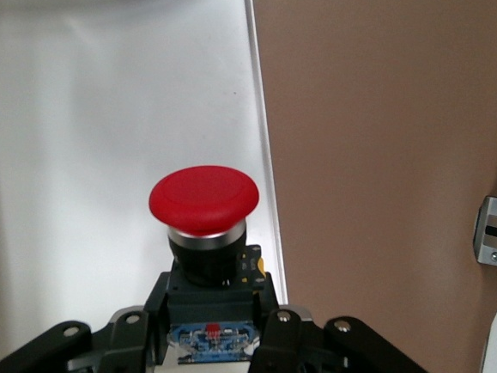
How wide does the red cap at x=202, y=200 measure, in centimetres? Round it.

4 cm

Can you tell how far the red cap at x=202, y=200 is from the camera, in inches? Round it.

4 in

